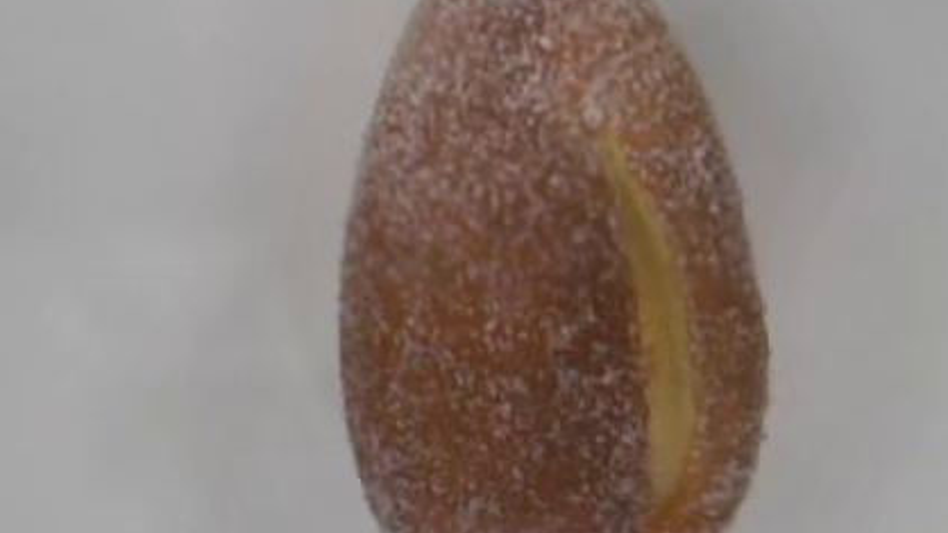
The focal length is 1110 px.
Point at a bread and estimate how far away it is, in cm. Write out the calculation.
Location: (552, 282)
Opposite edges: (341, 285), (756, 285)
Span in pixels = 756 - 341 = 415 px
True span ≈ 5.7 cm
Distance = focal length * true span / span in pixels = 1110 * 5.7 / 415 = 15.2 cm
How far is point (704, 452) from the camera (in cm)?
15.7
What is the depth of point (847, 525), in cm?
21.4
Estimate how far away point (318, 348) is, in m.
0.216
